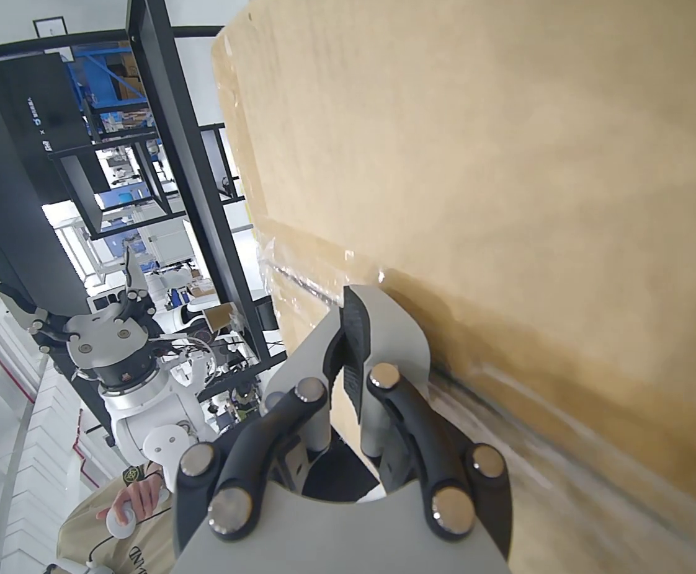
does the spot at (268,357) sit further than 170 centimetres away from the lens no
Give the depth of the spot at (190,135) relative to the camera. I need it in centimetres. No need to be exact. 51 centimetres
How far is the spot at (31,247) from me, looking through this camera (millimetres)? 507 millimetres
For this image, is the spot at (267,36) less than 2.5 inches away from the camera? no
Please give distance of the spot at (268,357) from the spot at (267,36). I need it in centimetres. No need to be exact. 70 centimetres
